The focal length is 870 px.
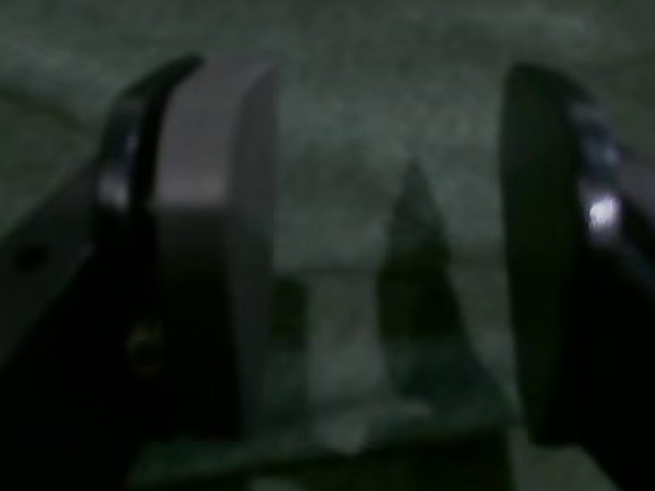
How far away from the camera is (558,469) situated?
17.7 centimetres

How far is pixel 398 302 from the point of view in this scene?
0.571 ft

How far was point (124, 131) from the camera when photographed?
9.1cm

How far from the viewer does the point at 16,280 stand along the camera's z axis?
8.1 cm

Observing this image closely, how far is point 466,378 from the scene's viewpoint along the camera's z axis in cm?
17.2

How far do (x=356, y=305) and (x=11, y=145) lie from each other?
0.251 ft

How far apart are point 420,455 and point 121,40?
102mm

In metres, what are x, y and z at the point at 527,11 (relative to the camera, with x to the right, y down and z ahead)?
(0.040, -0.046, 0.169)

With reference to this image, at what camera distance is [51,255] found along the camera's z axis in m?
0.085

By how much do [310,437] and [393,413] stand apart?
17mm

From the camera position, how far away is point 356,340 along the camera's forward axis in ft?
0.576

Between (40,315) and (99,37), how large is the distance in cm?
11.2

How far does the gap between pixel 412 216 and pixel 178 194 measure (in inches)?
3.62

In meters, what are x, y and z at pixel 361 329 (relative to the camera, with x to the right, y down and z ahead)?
(0.007, 0.017, 0.175)

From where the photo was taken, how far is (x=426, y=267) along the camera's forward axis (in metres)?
0.173

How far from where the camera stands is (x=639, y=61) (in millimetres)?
167

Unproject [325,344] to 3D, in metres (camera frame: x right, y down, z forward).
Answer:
(0.000, 0.020, 0.177)

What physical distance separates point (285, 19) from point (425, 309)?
6.4 cm
